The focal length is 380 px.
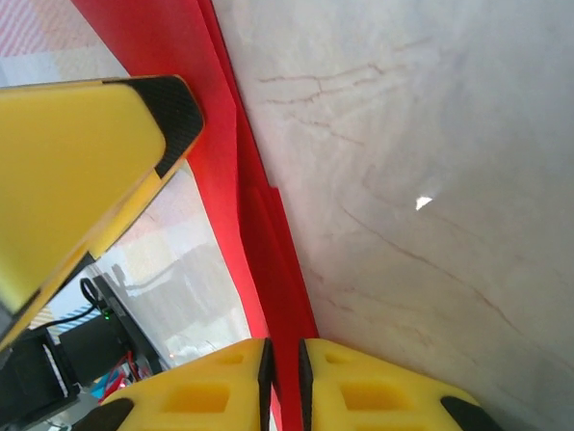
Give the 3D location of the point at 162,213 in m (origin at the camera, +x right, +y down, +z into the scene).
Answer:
(-0.056, -0.001, 0.168)

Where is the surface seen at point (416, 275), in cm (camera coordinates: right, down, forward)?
(2.2, 1.0, 6.5)

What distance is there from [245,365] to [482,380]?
4.2 centimetres

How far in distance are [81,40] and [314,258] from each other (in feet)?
0.511

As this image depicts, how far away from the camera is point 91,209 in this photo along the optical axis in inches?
2.51

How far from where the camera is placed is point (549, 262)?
4.8cm

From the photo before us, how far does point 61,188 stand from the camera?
6.1 cm

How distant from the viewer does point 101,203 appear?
0.213 ft

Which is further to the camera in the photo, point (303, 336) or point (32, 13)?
point (32, 13)

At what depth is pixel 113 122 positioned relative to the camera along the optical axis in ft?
0.217

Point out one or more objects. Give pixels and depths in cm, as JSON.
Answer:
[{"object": "paper", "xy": [221, 107], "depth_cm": 8.9}]

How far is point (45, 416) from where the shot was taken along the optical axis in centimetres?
33.9

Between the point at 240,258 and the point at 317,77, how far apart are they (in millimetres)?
63

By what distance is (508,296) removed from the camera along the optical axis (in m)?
0.054

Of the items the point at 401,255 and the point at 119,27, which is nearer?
the point at 401,255

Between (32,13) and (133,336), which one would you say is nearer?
(32,13)

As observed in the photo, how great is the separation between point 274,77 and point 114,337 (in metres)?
0.409

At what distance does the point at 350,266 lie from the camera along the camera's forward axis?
79 mm
